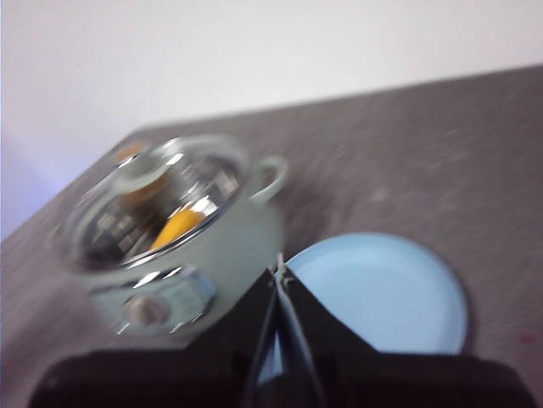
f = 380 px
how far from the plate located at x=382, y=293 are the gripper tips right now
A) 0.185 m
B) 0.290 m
B
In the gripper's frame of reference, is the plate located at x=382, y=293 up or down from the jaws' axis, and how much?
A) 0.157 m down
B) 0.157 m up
A
